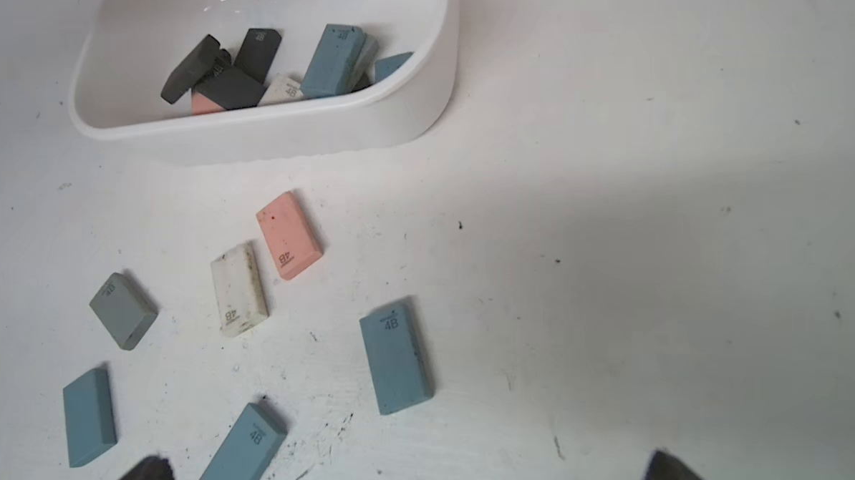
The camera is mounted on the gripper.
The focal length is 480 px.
- Find the true width of the loose eraser at pixel (396, 359).
[1] 2 inches
[2] 1 inch
[3] 10 inches
[4] 5 inches
- 2
